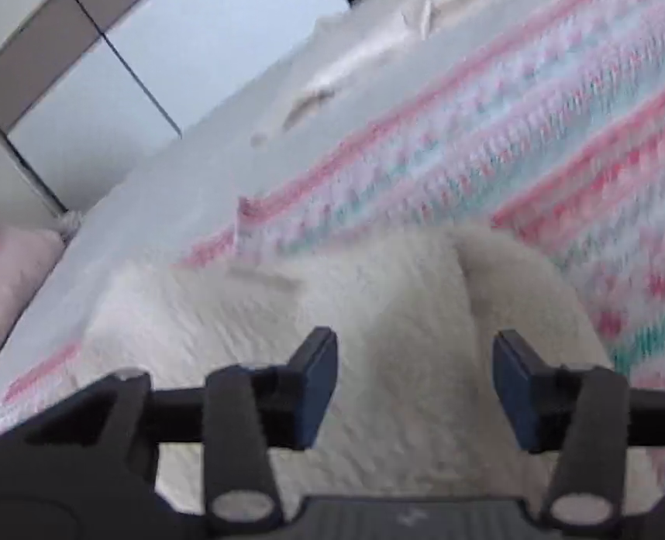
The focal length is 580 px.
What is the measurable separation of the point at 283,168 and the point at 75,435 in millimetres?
640

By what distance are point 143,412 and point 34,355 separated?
94.3 centimetres

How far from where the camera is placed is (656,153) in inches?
11.17

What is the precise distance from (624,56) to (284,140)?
51.0 cm

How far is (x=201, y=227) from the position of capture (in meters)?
0.743

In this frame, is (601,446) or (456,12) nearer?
(601,446)

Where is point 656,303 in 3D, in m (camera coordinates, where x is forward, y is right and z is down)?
(0.219, 0.138, 0.017)

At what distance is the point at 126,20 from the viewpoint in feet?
6.542

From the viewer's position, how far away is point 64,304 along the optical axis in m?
0.987

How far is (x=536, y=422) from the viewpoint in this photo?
0.093m

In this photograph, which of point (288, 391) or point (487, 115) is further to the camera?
point (487, 115)

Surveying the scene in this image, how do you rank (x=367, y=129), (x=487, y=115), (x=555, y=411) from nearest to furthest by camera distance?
(x=555, y=411), (x=487, y=115), (x=367, y=129)

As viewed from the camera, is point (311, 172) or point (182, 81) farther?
point (182, 81)

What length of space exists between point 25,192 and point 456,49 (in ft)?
7.424

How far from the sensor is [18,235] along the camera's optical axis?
1345mm

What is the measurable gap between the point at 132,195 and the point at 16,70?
1.344 metres

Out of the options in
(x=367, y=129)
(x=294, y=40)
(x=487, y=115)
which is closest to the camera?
(x=487, y=115)

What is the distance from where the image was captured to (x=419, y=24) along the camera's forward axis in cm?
76.1

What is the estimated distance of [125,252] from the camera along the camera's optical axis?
3.112 ft

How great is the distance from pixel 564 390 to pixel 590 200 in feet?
0.766

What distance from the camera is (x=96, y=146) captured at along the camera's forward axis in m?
2.286

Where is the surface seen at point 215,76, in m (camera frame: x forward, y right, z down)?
(2.127, -0.469, -0.739)

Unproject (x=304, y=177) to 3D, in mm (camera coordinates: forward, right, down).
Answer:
(633, -32, -102)
